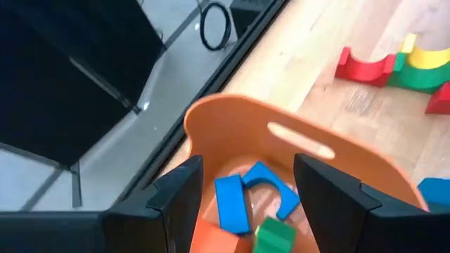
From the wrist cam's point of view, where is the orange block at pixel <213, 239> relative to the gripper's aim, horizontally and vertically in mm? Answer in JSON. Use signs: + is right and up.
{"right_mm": -23, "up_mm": -118}
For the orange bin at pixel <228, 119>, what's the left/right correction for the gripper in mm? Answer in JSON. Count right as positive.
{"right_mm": -9}
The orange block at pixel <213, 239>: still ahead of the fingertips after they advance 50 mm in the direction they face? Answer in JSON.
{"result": true}
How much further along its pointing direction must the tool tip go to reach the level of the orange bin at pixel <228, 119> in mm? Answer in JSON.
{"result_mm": 110}
